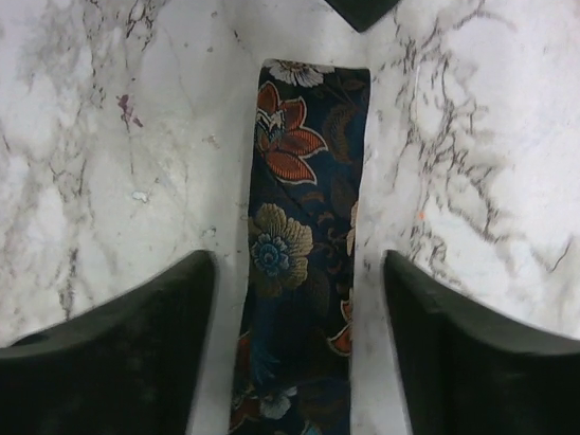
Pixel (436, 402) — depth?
About 8.4 cm from the camera.
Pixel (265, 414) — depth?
About 13.9 cm from the camera.
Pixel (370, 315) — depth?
About 15.7 cm from the camera.
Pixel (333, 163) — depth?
About 12.0 cm from the camera.
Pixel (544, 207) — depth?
About 16.3 cm from the camera.
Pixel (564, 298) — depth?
About 16.0 cm from the camera.
